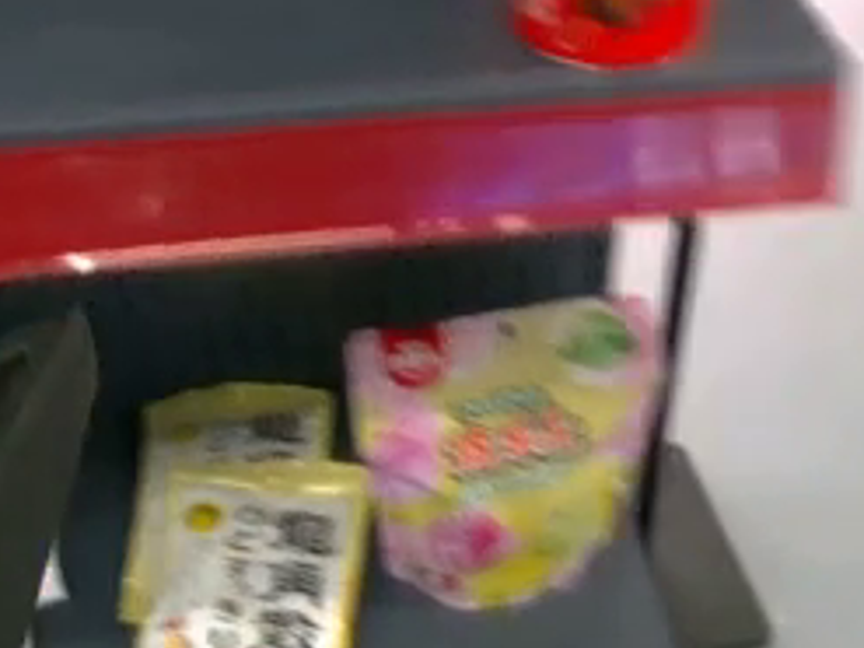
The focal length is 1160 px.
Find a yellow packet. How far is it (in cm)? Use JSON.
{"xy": [260, 527], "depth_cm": 74.9}
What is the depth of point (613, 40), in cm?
37.6
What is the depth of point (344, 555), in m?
0.74
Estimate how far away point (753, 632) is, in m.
1.28
